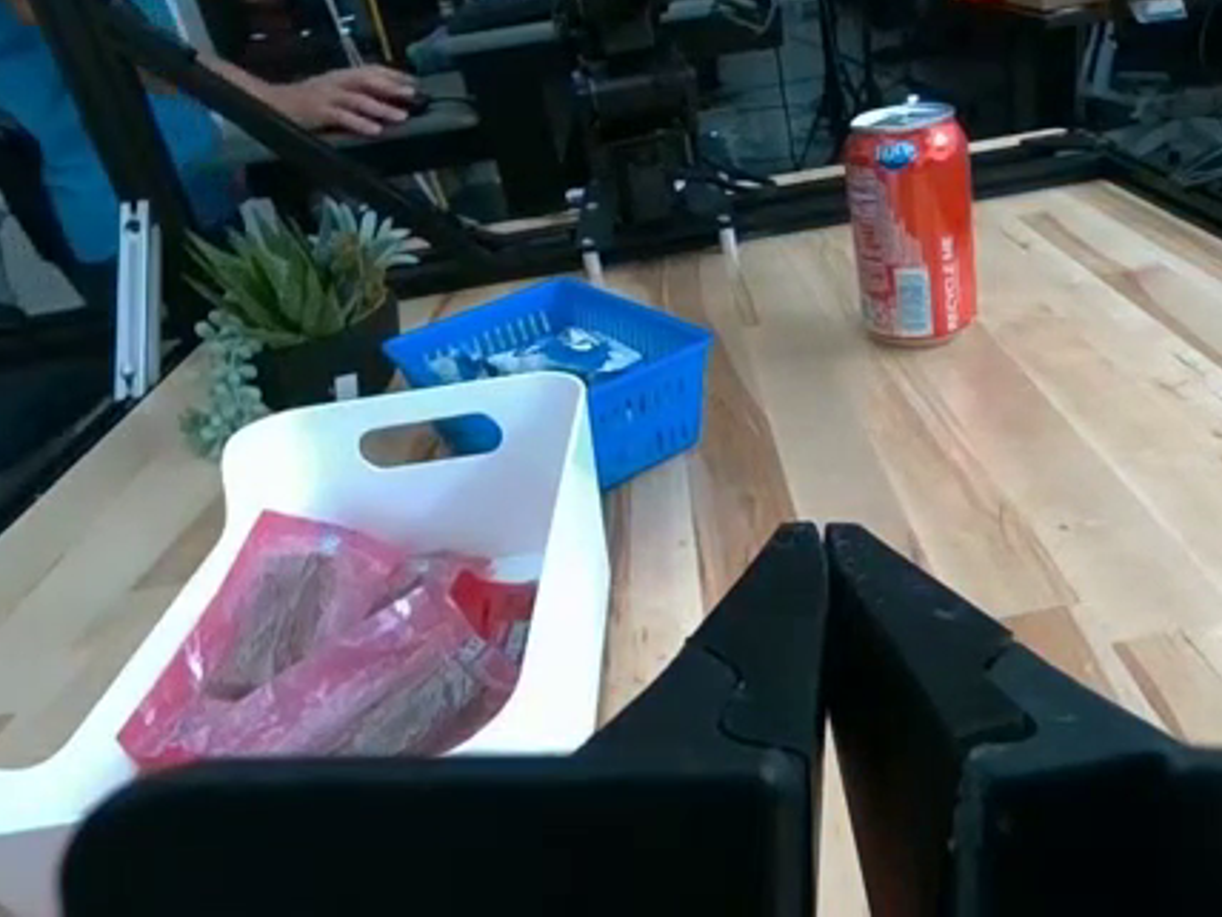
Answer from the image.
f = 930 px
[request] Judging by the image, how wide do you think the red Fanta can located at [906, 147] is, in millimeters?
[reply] Best guess: 62 millimeters.
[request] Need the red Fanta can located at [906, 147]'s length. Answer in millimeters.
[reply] I make the red Fanta can located at [906, 147] about 126 millimeters.
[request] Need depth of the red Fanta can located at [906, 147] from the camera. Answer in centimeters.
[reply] Roughly 46.9 centimeters from the viewpoint.
